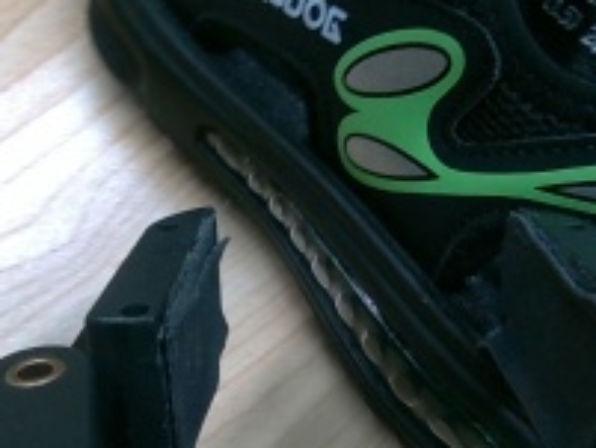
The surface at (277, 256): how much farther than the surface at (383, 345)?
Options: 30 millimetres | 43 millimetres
30 millimetres
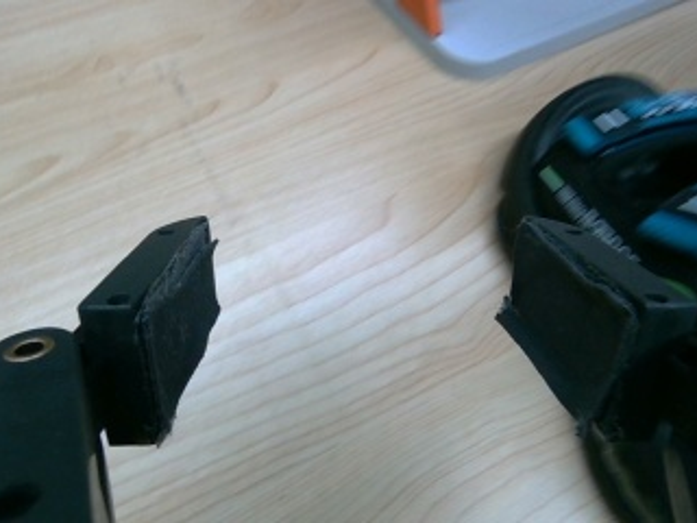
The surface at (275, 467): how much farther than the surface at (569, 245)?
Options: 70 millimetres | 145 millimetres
70 millimetres
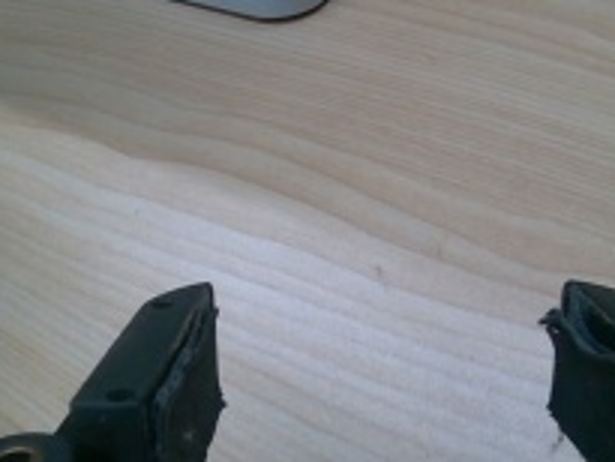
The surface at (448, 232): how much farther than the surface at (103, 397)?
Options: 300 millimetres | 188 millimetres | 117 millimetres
117 millimetres
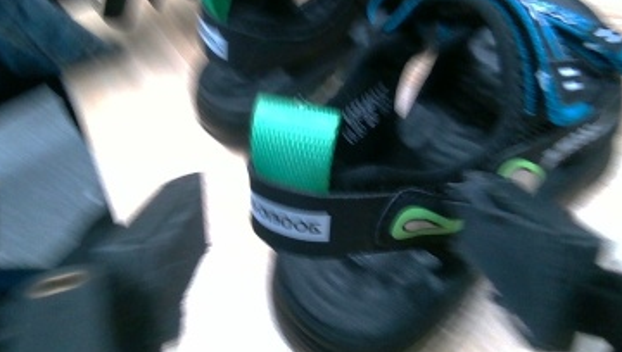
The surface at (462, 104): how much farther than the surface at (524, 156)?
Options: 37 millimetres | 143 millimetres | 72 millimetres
37 millimetres
